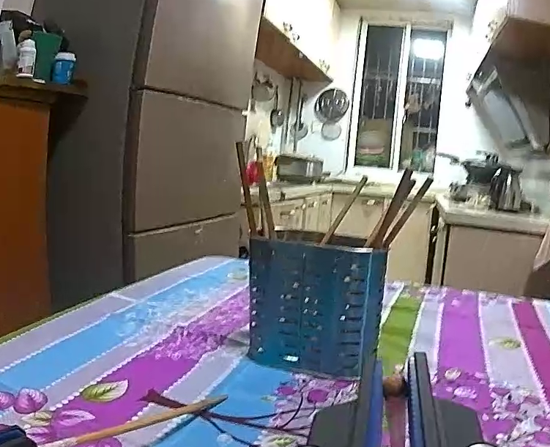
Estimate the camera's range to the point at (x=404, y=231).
Approx. 3.16m

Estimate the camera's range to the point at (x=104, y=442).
Approx. 0.33m

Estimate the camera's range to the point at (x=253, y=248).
Approx. 0.48m

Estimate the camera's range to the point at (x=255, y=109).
Approx. 3.13m

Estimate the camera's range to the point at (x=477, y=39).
Approx. 2.68m

